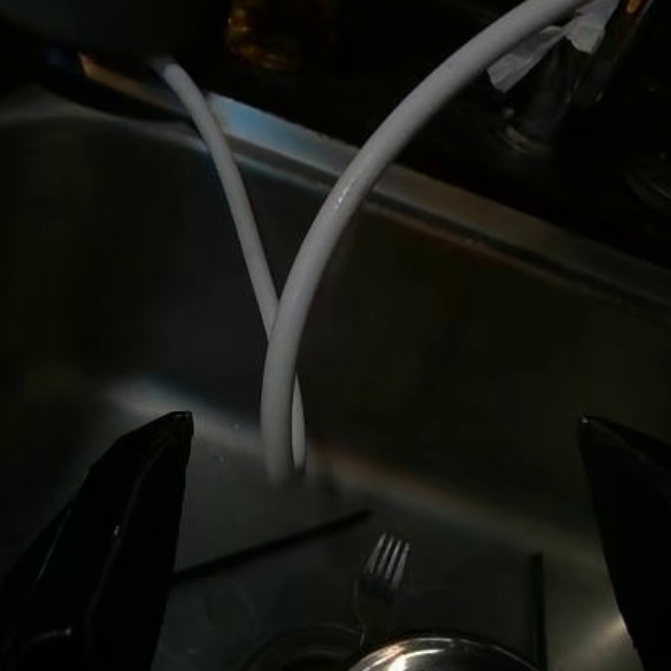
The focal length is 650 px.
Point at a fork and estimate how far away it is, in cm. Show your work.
Pixel: (378, 583)
Endpoints: (355, 584), (397, 594)
Size in the image = √((397 - 355)² + (594 - 584)²) = 43 px
Real size ≈ 2.8 cm
Distance = focal length × real size / size in the image = 650 × 2.8 / 43 = 42.3 cm
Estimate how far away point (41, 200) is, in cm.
31.2
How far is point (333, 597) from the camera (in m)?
0.40
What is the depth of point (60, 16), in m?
0.29
